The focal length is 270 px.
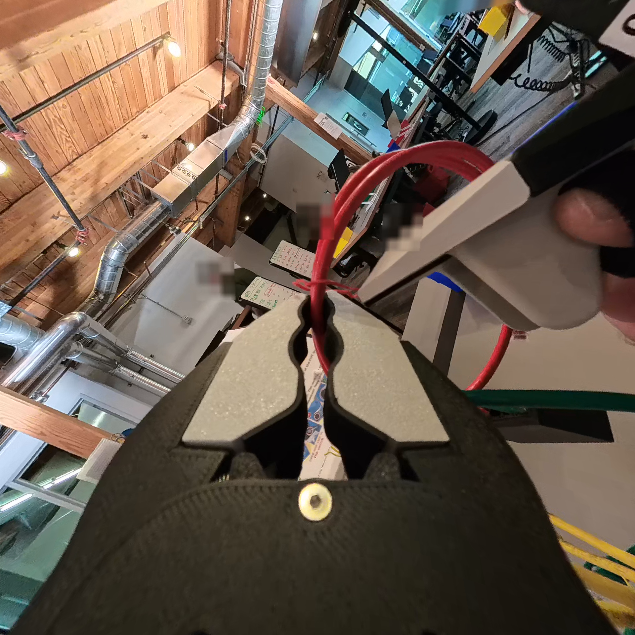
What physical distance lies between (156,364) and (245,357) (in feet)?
14.701

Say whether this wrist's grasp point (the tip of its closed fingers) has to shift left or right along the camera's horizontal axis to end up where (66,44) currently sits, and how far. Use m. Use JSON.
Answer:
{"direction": "left", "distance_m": 1.652}

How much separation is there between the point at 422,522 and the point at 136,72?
418.1cm

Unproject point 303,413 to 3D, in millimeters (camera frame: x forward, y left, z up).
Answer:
(76, 4, -27)

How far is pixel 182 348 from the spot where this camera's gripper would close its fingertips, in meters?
4.637

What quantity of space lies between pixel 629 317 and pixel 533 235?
2.18 inches

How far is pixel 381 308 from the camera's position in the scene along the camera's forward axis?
9.686ft

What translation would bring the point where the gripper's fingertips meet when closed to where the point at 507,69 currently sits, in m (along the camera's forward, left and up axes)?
(1.159, -0.928, 1.202)

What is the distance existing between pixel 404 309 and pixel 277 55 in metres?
4.168

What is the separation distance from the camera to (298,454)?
35.3 centimetres

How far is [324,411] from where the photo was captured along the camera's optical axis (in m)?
0.081

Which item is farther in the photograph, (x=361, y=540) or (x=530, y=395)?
(x=530, y=395)

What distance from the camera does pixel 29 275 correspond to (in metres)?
2.937

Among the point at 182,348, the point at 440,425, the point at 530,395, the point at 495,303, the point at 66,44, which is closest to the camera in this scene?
the point at 440,425

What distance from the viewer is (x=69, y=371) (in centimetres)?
316.6

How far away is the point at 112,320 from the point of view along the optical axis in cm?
376.1

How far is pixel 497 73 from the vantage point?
4.309ft

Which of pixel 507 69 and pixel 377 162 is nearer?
pixel 377 162

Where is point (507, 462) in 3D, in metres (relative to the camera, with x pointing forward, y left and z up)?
(0.059, -0.042, -0.032)

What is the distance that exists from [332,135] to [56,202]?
3.551 m

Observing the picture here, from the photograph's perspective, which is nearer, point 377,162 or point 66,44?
point 377,162

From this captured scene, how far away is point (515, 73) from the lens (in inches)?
120.39

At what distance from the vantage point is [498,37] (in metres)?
1.403

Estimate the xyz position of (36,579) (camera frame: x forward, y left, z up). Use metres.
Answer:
(3.673, 3.873, -3.613)

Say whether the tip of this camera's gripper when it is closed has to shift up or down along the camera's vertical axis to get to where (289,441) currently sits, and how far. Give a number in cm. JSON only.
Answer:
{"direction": "down", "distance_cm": 4.4}

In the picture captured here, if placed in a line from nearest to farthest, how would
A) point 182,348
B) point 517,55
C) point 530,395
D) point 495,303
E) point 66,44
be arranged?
point 530,395, point 495,303, point 517,55, point 66,44, point 182,348

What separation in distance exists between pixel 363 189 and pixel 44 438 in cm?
290.3
